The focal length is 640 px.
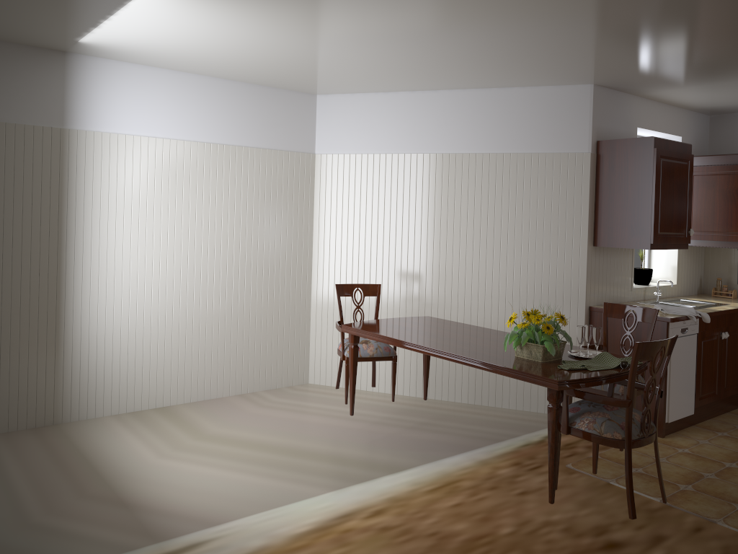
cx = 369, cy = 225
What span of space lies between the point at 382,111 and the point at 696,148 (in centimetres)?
287

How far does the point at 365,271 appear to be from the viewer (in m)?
5.25

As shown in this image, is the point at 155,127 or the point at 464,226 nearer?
the point at 155,127

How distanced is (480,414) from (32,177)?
11.4ft

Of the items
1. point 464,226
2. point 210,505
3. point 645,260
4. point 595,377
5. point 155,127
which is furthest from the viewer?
point 645,260

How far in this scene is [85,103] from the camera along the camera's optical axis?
4267 mm

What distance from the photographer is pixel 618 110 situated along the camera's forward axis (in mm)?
4878

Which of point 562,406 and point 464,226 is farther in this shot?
point 464,226

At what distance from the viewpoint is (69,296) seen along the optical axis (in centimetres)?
423

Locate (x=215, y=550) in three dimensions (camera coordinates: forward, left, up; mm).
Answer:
(2697, 648, -1371)

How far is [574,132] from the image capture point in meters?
4.71

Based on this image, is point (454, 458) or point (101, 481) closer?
point (101, 481)

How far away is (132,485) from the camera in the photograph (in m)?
3.31

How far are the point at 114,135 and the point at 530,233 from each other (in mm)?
3077

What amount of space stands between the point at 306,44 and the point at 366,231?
1.86 metres

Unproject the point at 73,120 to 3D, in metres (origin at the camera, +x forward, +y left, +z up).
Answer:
(4.22, 1.96, 0.70)

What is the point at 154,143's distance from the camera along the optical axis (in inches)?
179

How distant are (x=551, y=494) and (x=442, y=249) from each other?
97.6 inches

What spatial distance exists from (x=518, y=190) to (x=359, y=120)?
1420 mm

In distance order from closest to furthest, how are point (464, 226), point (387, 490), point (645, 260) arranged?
point (387, 490) → point (464, 226) → point (645, 260)

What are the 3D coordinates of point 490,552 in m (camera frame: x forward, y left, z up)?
(2.74, -0.52, -1.41)

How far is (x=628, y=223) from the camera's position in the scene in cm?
451

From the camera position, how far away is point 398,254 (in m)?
5.15
